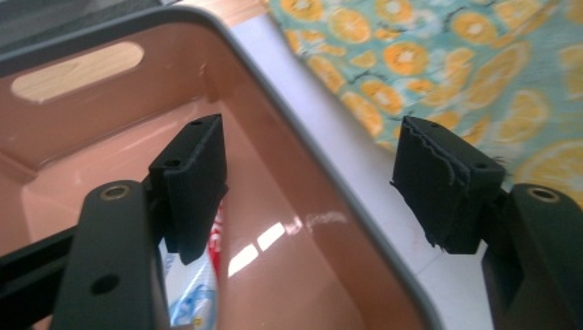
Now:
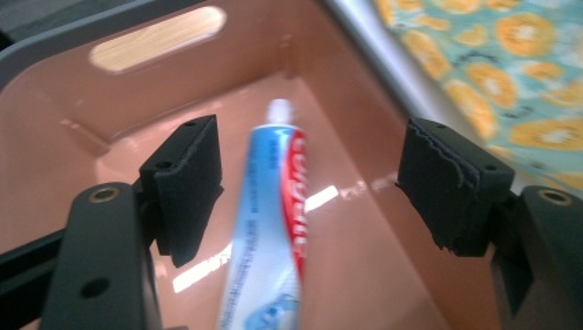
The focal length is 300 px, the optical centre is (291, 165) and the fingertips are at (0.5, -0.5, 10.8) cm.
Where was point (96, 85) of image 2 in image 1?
[19, 115]
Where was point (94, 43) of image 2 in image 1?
[16, 75]
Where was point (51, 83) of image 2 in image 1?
out of view
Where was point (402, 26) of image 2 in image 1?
[306, 53]
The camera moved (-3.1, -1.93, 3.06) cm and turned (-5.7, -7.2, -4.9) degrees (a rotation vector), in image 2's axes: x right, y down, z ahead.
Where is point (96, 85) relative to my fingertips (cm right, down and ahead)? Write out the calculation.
In image 1: (19, 115)
Lens distortion: small
Corrected for the turn = (19, 115) rotated by (5.7, 7.2, 4.9) degrees = (81, 70)
Shift in x = 81 - 96 = -15 px
Pixels from centre = 81 - 291 = -210 px
Depth = (focal length × move right - pixels from centre × move ahead) / shift = (300 × (-3.1) - (-210) × 3.06) / (-15) = (-930 - (-642.6)) / (-15) = -287.4 / (-15) = 19.2 cm
Right of the camera ≈ -12.7 cm
Down from the camera ≈ -5.1 cm
From the fingertips = (right, down, depth) - fingertips = (-12.7, -5.1, 19.2) - (0.5, -0.5, 10.8) = (-13.2, -4.6, 8.4) cm
Between the fingers? no
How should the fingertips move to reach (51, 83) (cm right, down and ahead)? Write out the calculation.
In image 1: out of view, so can't triangulate
Depth by eye ≈ 17.8 cm
Right of the camera ≈ -14.4 cm
Down from the camera ≈ -4.9 cm
From the fingertips = (right, down, depth) - fingertips = (-14.4, -4.9, 17.8) - (0.5, -0.5, 10.8) = (-14.9, -4.4, 7.0) cm
Between the fingers? no
